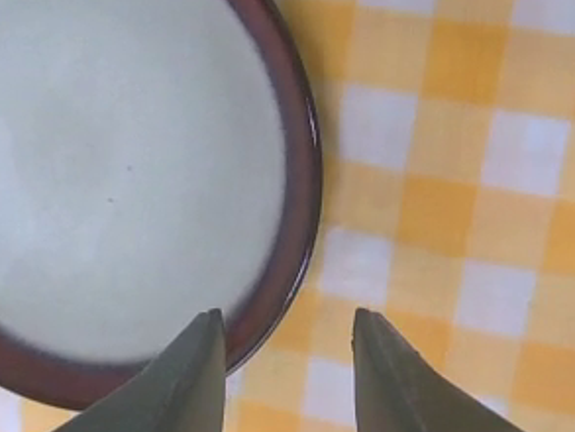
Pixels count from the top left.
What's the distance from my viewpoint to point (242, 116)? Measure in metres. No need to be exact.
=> That's 0.27 m.
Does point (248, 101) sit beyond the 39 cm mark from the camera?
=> no
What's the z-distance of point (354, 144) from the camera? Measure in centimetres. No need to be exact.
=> Close to 27 cm.
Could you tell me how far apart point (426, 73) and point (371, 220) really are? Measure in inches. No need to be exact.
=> Approximately 2 in.
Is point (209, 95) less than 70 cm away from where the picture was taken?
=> yes
